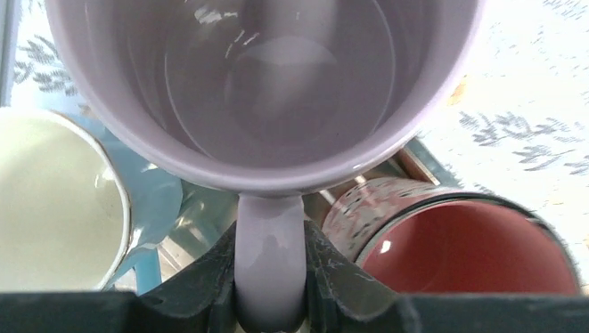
| the surface at (x=495, y=319) z distance from camera | 33 millimetres |
| the surface at (x=350, y=157) z distance from camera | 87 millimetres |
| the surface at (x=312, y=51) z distance from camera | 152 millimetres |
| the surface at (x=294, y=71) z distance from camera | 152 millimetres |
